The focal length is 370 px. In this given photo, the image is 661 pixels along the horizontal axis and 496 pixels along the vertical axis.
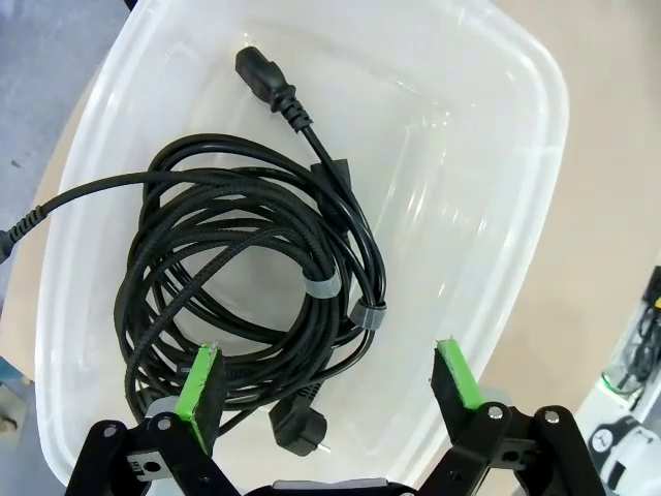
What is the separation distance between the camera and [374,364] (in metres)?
0.30

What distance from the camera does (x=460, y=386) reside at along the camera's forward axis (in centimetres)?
10.8

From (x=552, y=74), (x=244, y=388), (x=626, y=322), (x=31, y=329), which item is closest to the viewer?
(x=552, y=74)

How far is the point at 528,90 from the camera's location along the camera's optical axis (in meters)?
0.17

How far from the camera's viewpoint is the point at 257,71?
20.0 centimetres

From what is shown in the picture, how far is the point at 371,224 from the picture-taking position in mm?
264

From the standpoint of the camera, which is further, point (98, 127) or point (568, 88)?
point (568, 88)

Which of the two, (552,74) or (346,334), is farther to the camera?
(346,334)

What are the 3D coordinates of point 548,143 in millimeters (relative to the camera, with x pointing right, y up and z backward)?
(113, 58, -164)

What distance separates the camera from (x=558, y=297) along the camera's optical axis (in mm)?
321

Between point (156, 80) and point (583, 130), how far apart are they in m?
0.36

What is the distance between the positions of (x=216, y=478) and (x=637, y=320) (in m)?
0.82

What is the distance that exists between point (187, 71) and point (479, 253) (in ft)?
0.65

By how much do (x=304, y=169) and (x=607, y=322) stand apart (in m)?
0.39

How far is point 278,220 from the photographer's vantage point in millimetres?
179

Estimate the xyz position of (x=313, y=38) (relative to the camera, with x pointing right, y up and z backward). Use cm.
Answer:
(-1.1, 14.2, -21.8)

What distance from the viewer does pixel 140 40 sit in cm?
13.0

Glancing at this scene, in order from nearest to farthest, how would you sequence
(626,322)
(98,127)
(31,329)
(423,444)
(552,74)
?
(98,127) < (552,74) < (423,444) < (31,329) < (626,322)

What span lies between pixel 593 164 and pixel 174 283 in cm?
38.3

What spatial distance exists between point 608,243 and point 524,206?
254mm

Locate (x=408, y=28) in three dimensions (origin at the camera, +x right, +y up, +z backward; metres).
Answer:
(0.044, 0.128, -0.181)

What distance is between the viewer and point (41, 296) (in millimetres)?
133

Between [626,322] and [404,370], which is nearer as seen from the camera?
[404,370]
